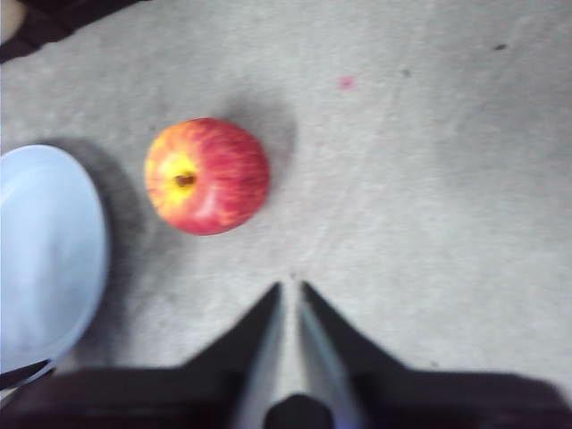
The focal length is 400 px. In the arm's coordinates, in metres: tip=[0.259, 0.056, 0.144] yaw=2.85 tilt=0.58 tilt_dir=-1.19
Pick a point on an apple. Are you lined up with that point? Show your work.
Apple: at (207, 172)
Where the gripper would land: (372, 268)
Error right in the picture ≈ -0.080 m
Error up in the picture ≈ 0.057 m
Picture right, in the arm's axes = (cos(yaw), sin(yaw)) = (cos(2.85), sin(2.85)) = (-0.958, 0.287)
Picture up, in the arm's axes = (-sin(yaw), cos(yaw)) = (-0.287, -0.958)
Move = error right × picture right + error up × picture up = -0.080 × (-0.958, 0.287) + 0.057 × (-0.287, -0.958) = (0.060, -0.078) m
Goal = tip + move = (0.259, 0.056) + (0.060, -0.078) = (0.319, -0.022) m
Distance to move = √(0.060² + (-0.078)²) = 0.098 m
Lined up (within 0.02 m)? 0.098 ≥ 0.02, so no
